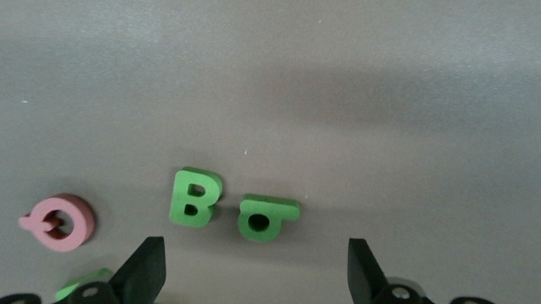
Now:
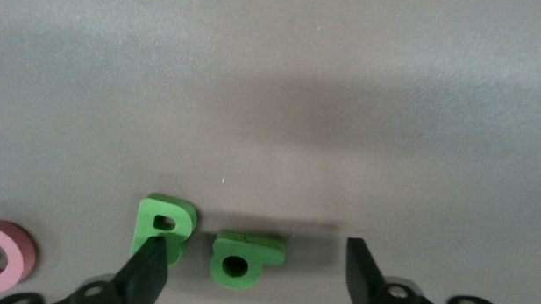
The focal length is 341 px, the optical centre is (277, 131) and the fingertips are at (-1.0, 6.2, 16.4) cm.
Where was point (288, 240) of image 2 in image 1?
[302, 199]
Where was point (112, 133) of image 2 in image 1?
[152, 117]
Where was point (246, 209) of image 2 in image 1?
[266, 175]
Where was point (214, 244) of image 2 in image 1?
[240, 205]
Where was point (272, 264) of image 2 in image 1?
[289, 219]
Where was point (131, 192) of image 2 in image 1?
[169, 165]
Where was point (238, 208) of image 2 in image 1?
[259, 174]
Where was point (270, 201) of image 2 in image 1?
[286, 167]
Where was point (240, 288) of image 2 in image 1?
[264, 241]
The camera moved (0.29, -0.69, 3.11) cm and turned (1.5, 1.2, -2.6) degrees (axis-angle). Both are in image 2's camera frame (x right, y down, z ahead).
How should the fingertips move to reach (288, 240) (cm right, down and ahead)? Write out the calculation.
Match in image 1: (302, 199)
Lens distortion: small
Without the rotation = (302, 199) rotated by (-1.5, -1.2, 2.6) degrees = (292, 209)
Parallax in y = 209 - 240 = -31 px
Pixels from centre = 209 - 131 = 78 px
Depth = (focal length * move down - pixels from centre * move ahead) / parallax = (341 * (-0.69) - 78 * 3.11) / (-31) = (-235.29 - 242.58) / (-31) = -477.87 / (-31) = 15.4 cm
Right of the camera = (x - centre x) * depth / focal length = (288 - 277) * 15.4 / 341 = 0.5 cm
Down from the camera = (y - centre y) * depth / focal length = (240 - 131) * 15.4 / 341 = 4.9 cm
Offset = (right, down, depth) - fingertips = (0.5, 4.9, 15.4) - (-1.0, 6.2, 16.4) = (1.5, -1.3, -1.0) cm
Is that point where the fingertips would close? maybe
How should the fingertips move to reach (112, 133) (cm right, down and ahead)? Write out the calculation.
Match in image 1: (152, 117)
Lens distortion: small
Without the rotation = (152, 117) rotated by (-1.5, -1.2, 2.6) degrees = (145, 120)
Parallax in x = 145 - 112 = 33 px
Pixels from centre = 145 - 277 = -132 px
Depth = (focal length * move right - pixels from centre * move ahead) / parallax = (341 * 0.29 - (-132) * 3.11) / 33 = (98.89 - (-410.52)) / 33 = 509.41 / 33 = 15.4 cm
Right of the camera = (x - centre x) * depth / focal length = (112 - 277) * 15.4 / 341 = -7.5 cm
Down from the camera = (y - centre y) * depth / focal length = (133 - 131) * 15.4 / 341 = 0.1 cm
Offset = (right, down, depth) - fingertips = (-7.5, 0.1, 15.4) - (-1.0, 6.2, 16.4) = (-6.5, -6.1, -1.0) cm
Is that point where the fingertips would close? no
